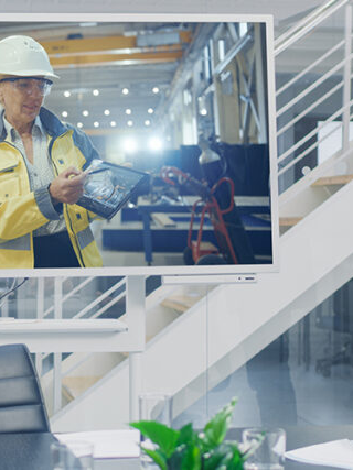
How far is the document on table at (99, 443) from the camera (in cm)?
167.0
